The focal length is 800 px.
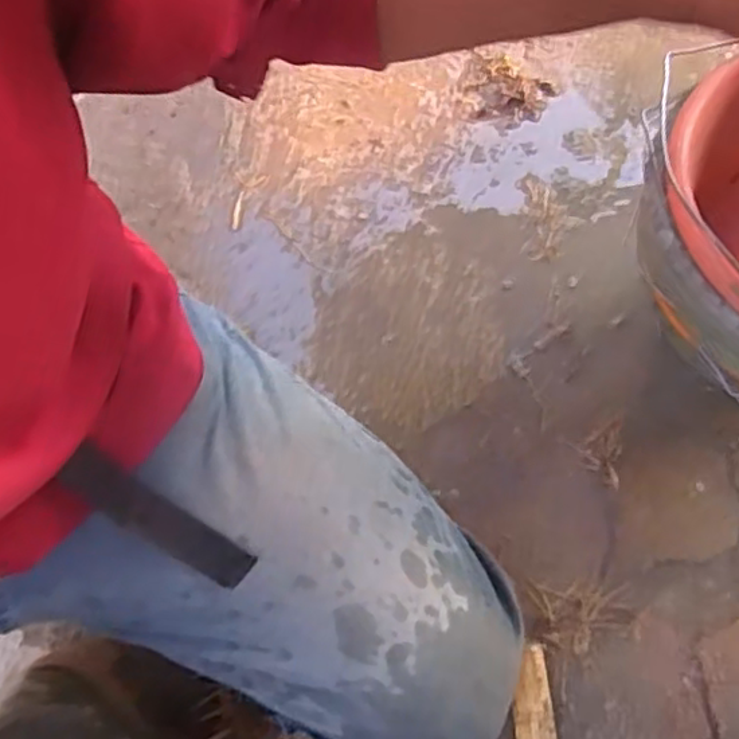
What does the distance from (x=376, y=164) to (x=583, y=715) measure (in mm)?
547

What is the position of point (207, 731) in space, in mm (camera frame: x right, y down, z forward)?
(-120, 280, 707)

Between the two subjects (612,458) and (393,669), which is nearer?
(393,669)

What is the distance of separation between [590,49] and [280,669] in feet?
2.225

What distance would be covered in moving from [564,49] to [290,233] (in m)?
0.367

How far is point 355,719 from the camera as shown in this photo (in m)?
0.543

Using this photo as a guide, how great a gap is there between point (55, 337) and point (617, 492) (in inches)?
20.79

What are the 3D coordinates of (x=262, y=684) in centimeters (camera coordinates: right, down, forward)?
(-6.0, 18.9, 54.0)

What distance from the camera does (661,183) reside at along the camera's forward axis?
51.7cm

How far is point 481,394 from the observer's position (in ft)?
2.524

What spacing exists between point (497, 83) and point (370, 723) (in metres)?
0.628

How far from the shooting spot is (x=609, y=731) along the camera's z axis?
0.687 metres

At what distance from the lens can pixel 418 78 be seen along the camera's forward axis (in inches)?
33.58

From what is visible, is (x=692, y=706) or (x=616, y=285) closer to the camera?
(x=692, y=706)

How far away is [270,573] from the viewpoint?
50.7 cm

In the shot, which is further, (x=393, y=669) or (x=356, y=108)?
(x=356, y=108)

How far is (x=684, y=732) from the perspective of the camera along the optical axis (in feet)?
2.219

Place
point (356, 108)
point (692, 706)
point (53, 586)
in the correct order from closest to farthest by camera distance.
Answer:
1. point (53, 586)
2. point (692, 706)
3. point (356, 108)

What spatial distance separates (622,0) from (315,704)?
44.9cm

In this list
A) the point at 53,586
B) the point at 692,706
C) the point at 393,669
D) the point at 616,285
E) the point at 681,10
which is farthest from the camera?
the point at 616,285

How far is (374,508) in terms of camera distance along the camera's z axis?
0.532 meters

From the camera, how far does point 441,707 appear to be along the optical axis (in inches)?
21.38

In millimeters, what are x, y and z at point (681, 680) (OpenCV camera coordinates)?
(268, 258, 688)
